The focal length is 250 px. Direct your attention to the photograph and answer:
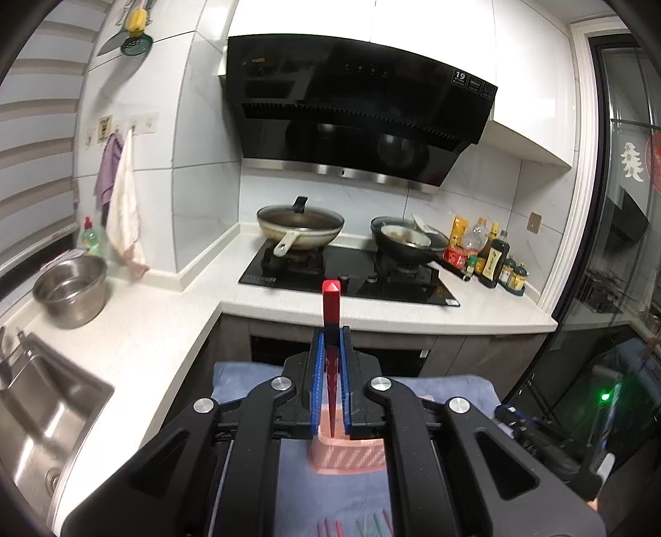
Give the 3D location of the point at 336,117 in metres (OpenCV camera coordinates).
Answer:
(0.021, -0.547, 0.808)

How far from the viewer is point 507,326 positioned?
74.3 cm

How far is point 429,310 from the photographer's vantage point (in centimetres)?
78.0

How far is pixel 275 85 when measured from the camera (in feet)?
2.101

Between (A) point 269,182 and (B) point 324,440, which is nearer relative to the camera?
(B) point 324,440

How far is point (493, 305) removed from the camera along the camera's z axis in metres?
0.866

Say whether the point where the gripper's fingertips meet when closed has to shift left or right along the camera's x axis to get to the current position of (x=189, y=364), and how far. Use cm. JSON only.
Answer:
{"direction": "left", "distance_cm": 31.3}

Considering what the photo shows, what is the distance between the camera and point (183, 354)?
0.459m

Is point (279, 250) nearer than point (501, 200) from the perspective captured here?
Yes

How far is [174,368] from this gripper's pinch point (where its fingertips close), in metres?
0.464

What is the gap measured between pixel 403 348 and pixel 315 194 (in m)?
0.766

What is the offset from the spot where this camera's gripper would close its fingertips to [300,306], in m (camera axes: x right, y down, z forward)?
(-0.087, 0.072, 0.579)

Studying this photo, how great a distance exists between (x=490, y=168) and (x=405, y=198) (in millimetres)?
522

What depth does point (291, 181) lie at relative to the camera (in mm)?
1110

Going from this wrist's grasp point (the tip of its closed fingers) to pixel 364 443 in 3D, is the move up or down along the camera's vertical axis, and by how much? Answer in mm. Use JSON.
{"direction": "down", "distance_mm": 198}

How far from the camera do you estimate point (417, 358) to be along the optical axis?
0.800 m

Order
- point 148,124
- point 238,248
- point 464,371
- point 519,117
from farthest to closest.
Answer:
point 238,248 > point 464,371 > point 519,117 > point 148,124

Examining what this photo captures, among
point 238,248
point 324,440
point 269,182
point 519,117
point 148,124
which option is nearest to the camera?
point 324,440

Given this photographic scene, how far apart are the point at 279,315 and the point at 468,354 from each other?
688 millimetres

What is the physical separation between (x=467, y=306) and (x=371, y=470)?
68.9 centimetres

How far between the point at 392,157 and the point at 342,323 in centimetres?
69.6

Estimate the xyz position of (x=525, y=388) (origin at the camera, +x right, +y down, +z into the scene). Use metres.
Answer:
(1.047, 0.645, 0.954)

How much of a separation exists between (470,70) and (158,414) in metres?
1.203

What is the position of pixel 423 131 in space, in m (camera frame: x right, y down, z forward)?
(0.339, -0.506, 0.797)

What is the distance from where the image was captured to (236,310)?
2.234ft

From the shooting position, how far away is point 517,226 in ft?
3.662

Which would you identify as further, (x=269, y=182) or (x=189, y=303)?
(x=269, y=182)
